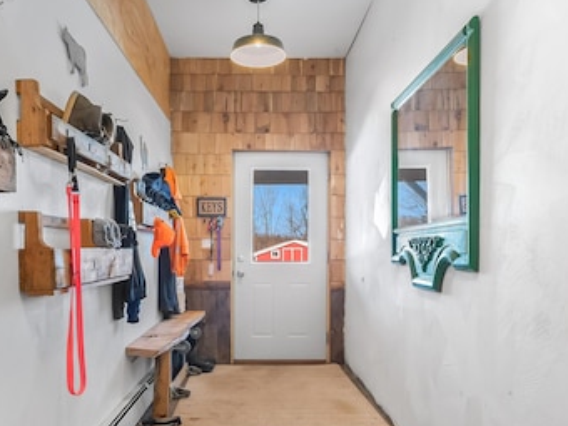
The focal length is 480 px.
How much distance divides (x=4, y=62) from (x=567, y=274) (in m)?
1.86

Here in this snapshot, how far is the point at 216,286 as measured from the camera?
14.9 feet

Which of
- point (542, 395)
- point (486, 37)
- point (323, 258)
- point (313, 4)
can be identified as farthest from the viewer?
point (323, 258)

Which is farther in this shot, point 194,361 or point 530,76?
point 194,361

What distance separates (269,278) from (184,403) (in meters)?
1.60

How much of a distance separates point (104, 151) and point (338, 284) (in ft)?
9.20

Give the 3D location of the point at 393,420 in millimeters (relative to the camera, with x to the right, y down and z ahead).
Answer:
(677, 1284, 2832)

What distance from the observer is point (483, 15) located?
6.22ft

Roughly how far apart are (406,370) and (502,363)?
1.08m

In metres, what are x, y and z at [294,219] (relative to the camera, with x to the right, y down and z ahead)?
(0.11, 0.08, 4.67)

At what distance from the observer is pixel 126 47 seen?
310cm

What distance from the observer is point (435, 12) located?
2415 millimetres

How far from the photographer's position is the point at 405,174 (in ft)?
9.10

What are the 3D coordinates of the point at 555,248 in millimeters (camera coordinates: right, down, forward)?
(779, 105, 1369)

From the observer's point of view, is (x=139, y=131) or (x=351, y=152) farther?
(x=351, y=152)

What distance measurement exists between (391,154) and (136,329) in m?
1.98

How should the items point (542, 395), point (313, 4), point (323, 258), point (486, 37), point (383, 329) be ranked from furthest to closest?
point (323, 258) > point (313, 4) > point (383, 329) > point (486, 37) > point (542, 395)

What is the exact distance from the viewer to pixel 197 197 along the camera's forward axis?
4599mm

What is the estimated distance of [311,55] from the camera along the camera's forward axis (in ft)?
15.4

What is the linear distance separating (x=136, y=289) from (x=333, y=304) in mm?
2295

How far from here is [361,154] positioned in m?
3.95

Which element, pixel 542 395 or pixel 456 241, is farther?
pixel 456 241

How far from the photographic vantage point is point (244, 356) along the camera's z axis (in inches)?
178
